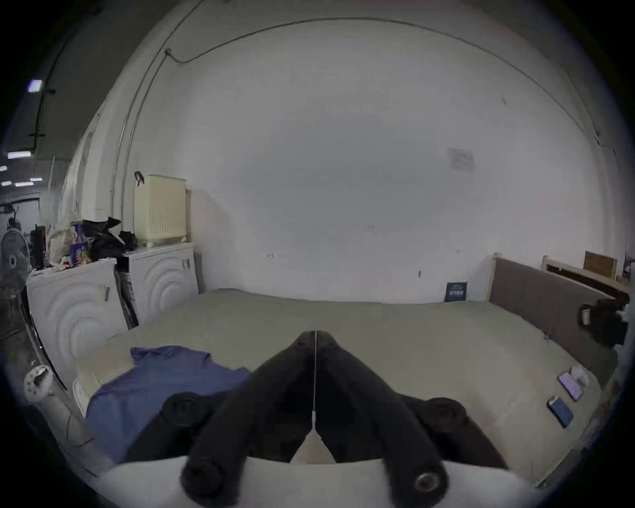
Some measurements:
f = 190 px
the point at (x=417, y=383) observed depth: 16.8 inches.
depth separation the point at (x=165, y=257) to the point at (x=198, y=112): 9.2 inches.
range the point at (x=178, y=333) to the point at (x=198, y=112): 70.8 inches.
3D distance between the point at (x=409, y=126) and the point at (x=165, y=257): 69.7 inches.
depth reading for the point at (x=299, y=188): 44.2 inches.
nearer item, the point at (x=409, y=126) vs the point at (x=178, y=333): The point at (x=178, y=333).
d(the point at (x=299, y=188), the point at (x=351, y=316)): 31.9 inches.
